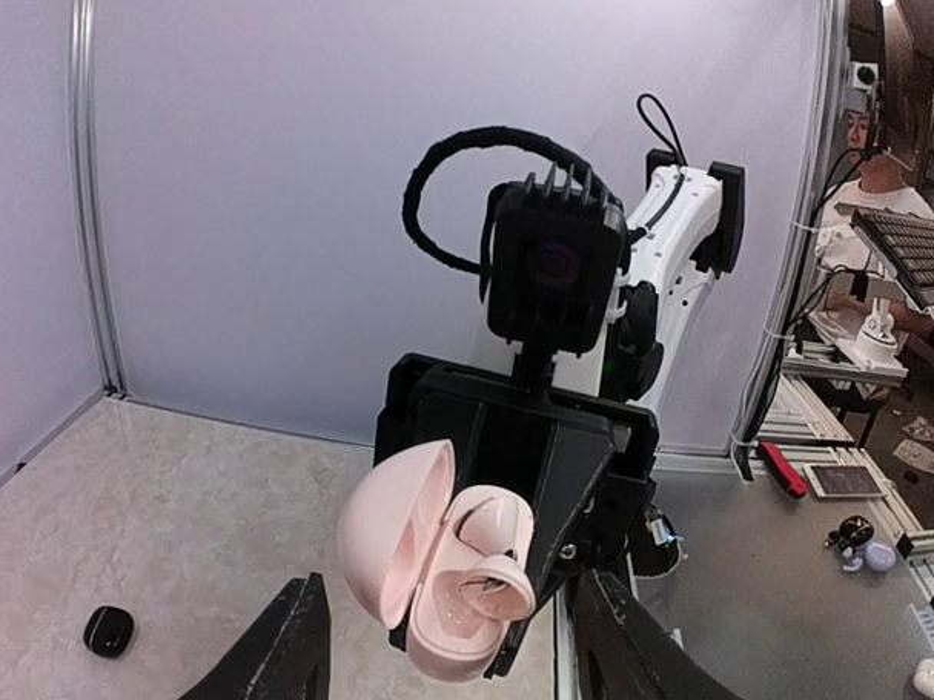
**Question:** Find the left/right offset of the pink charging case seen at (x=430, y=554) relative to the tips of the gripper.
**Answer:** left by 0.4 centimeters

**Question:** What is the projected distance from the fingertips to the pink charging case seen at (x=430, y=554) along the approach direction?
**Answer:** 1.7 centimeters

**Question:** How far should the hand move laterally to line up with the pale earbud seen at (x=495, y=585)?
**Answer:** right by 1.0 centimeters

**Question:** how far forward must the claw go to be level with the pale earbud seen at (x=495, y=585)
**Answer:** 1.1 centimeters

